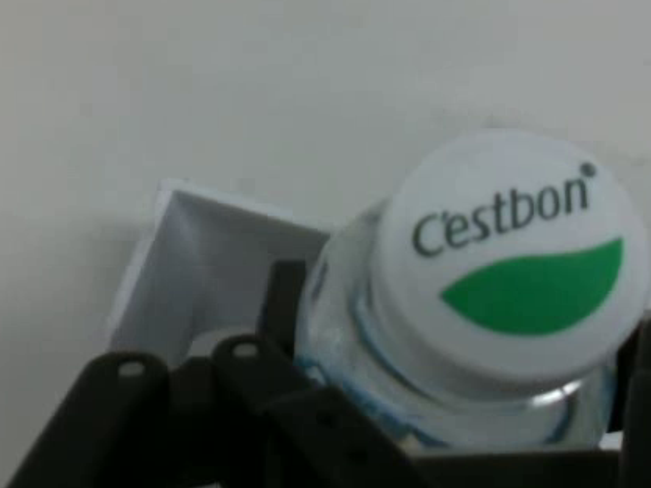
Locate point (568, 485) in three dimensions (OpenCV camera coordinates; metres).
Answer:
(0.028, 0.028, 0.115)

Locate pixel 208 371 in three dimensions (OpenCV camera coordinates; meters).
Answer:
(-0.018, 0.019, 0.144)

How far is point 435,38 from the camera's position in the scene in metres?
0.330

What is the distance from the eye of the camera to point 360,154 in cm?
31.5

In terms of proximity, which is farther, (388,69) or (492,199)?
(388,69)

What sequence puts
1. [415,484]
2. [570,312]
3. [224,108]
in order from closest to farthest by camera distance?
[415,484] → [570,312] → [224,108]

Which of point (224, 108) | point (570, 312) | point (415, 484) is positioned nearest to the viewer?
point (415, 484)

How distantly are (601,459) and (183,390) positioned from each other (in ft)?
0.191

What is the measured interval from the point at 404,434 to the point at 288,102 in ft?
0.636

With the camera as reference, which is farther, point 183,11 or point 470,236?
point 183,11

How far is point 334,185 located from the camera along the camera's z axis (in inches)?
12.25

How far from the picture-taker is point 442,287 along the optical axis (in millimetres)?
133

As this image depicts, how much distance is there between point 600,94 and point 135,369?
0.231 metres

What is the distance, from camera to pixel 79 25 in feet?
1.085

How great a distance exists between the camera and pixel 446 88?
323 millimetres

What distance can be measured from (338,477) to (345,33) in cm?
24.8

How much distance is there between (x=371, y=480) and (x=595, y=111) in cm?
24.4

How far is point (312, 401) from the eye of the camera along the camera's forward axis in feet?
0.388

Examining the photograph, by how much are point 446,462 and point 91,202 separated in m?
0.214

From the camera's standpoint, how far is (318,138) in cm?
31.7

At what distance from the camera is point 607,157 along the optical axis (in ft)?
1.034

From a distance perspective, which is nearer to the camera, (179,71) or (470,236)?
(470,236)

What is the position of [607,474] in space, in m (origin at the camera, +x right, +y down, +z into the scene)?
(0.033, 0.027, 0.117)
